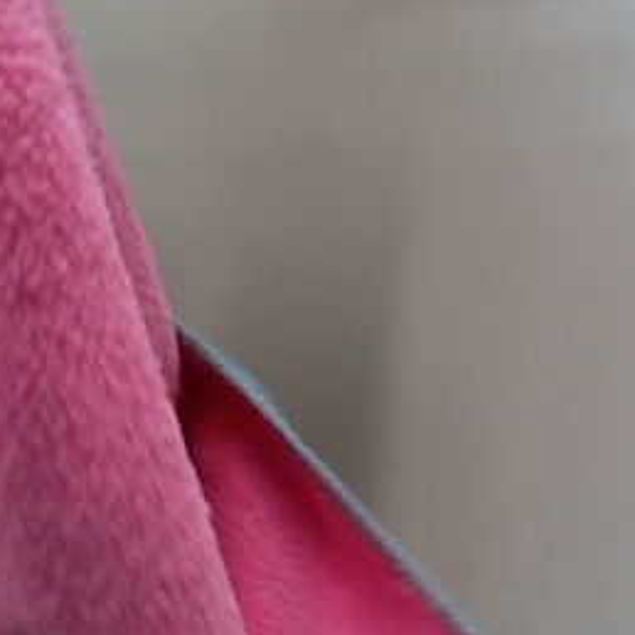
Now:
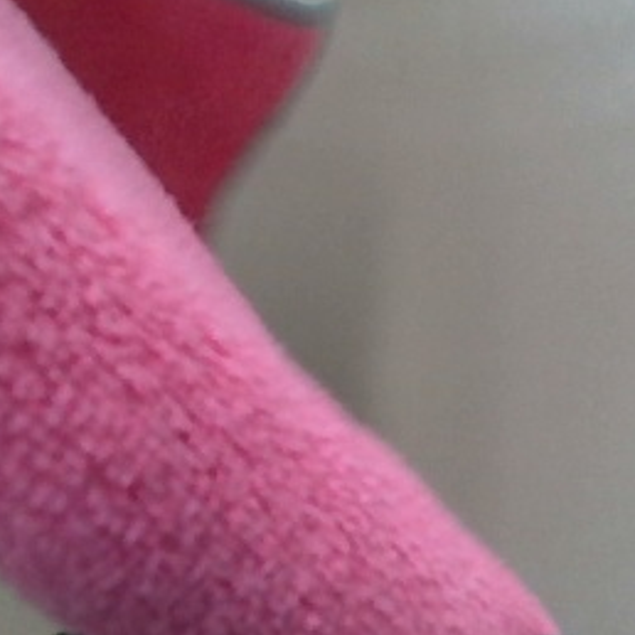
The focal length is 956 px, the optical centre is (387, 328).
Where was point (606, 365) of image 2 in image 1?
[607, 354]
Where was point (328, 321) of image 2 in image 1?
[355, 302]
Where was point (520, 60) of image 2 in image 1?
[544, 74]
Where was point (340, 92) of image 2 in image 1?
[376, 95]
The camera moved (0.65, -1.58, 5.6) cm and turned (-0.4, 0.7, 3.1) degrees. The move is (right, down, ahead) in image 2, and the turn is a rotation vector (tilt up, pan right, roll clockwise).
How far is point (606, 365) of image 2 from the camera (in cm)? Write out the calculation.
In image 1: (607, 354)
Lens distortion: small
With the camera's turn undone = (607, 354) rotated by (0.4, -0.7, -3.1) degrees = (596, 336)
Disparity in y = 336 - 365 = -29 px
Pixels from centre = 336 - 328 = 8 px
Depth = (focal length * move down - pixels from centre * move ahead) / disparity = (956 * (-1.58) - 8 * 5.6) / (-29) = (-1510.48 - 44.8) / (-29) = -1555.28 / (-29) = 53.6 cm
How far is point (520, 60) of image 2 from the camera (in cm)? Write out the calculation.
In image 1: (544, 74)
Lens distortion: small
With the camera's turn undone = (544, 74) rotated by (0.4, -0.7, -3.1) degrees = (518, 60)
Disparity in x = 518 - 520 = -2 px, too small to triangulate
Estimated depth ~ 69.5 cm
